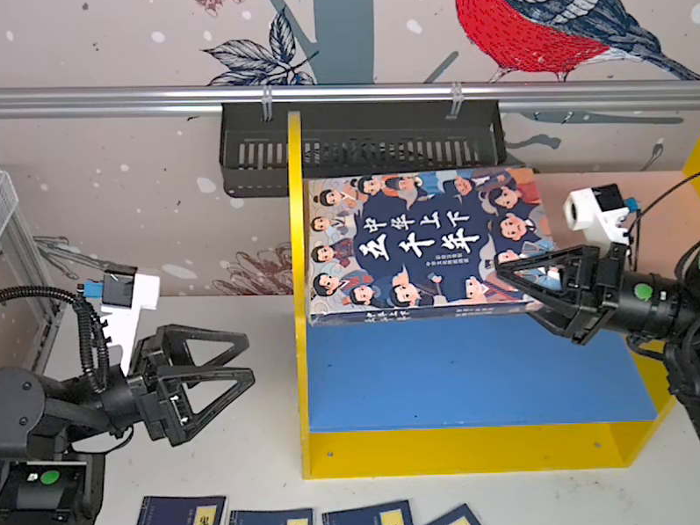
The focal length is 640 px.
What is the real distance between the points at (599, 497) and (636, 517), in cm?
5.6
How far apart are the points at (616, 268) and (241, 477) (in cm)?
63.7
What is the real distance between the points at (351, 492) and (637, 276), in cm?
53.9
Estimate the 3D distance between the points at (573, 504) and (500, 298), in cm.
50.7
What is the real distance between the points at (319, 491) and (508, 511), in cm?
28.4
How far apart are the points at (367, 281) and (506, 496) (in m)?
0.510
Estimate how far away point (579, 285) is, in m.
0.565
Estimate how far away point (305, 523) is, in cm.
91.6
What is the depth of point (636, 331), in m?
0.575
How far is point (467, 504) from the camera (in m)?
0.948
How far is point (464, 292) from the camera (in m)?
0.596
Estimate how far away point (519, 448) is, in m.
1.001
